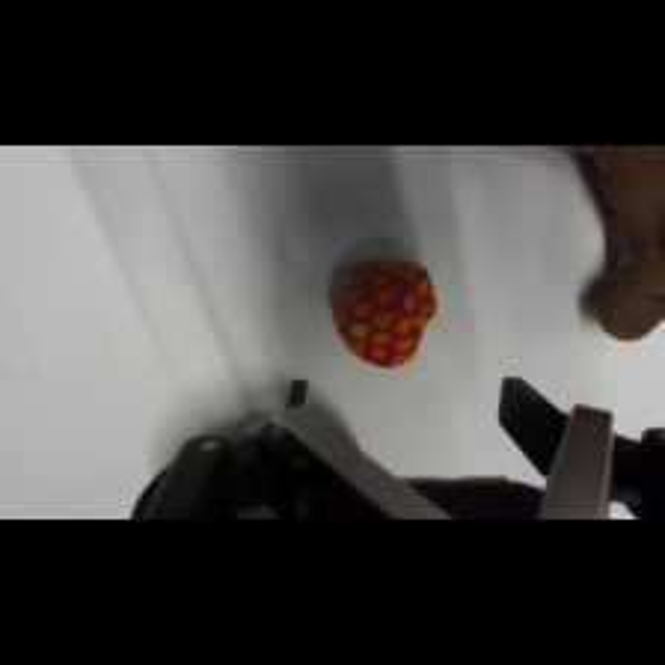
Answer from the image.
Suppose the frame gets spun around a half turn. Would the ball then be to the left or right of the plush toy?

right

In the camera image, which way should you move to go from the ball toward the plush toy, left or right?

right

